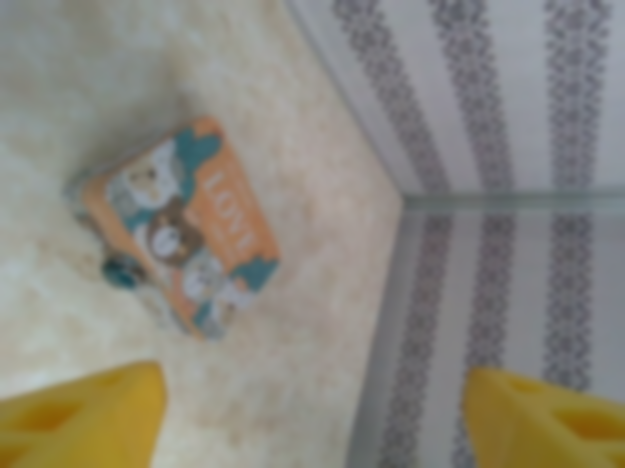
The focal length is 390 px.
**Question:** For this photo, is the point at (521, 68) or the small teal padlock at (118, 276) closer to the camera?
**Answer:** I'd say the small teal padlock at (118, 276).

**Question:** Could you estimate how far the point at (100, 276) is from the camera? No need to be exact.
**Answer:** Close to 334 millimetres.

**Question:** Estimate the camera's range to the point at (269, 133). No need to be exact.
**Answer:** The point at (269, 133) sits about 513 millimetres away.

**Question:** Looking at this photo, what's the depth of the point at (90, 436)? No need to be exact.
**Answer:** I'd estimate 66 millimetres.

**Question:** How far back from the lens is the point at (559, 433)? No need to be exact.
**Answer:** The depth is 62 millimetres.

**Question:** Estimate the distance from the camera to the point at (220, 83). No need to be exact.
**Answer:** 441 millimetres.

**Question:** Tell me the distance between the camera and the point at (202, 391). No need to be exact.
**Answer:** Estimated at 432 millimetres.

